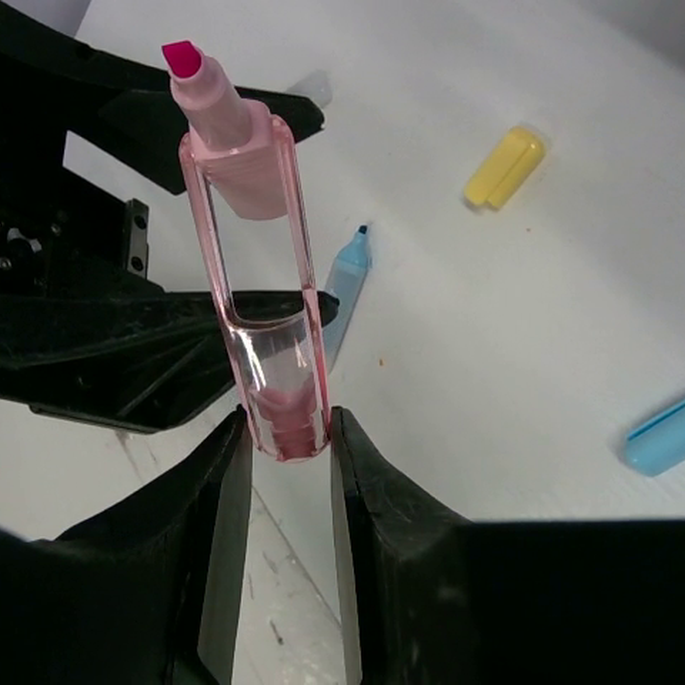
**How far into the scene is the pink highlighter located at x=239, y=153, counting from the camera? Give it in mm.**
127 millimeters

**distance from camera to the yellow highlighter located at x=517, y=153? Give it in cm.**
29.3 centimeters

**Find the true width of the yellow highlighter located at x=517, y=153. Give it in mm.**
22 millimeters

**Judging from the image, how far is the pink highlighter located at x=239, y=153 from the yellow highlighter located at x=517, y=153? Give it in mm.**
215 millimeters

